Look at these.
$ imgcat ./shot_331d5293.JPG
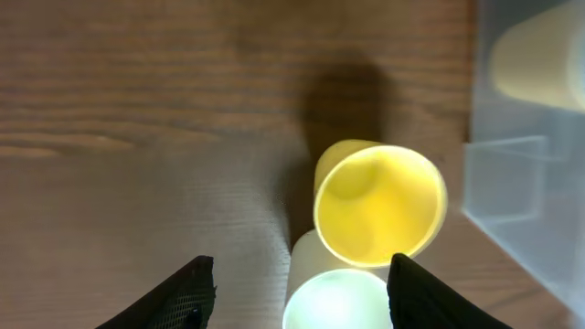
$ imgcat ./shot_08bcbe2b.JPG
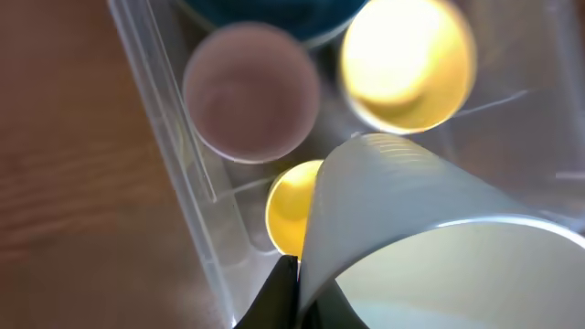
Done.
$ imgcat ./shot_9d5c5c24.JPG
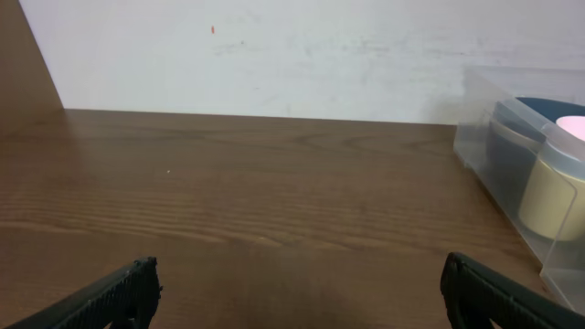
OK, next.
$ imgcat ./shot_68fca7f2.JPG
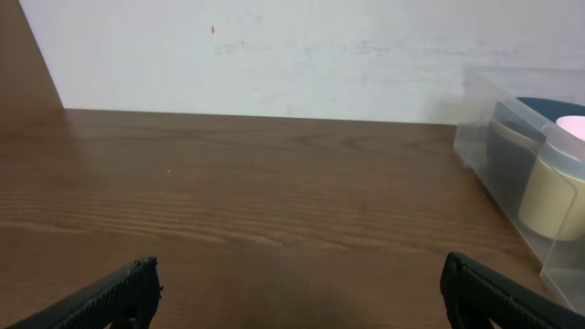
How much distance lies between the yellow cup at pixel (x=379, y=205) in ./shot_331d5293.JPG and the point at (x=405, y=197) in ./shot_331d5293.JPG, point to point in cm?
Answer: 2.6
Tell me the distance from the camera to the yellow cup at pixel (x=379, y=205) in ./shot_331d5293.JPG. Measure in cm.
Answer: 23.1
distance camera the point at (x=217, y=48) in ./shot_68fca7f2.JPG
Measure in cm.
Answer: 53.9
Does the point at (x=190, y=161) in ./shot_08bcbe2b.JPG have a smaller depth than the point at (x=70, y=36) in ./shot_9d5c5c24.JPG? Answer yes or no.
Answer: Yes
